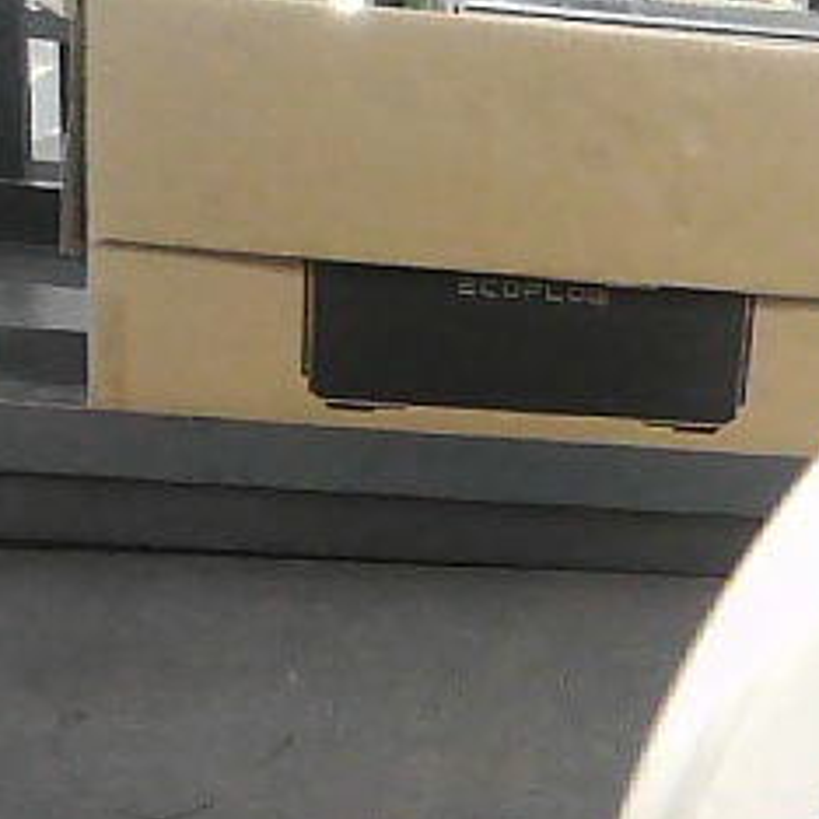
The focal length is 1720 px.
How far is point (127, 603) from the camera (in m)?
0.870
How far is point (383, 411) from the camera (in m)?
0.922
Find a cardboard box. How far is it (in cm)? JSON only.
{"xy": [435, 222], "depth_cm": 89.2}
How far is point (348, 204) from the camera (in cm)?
88.4
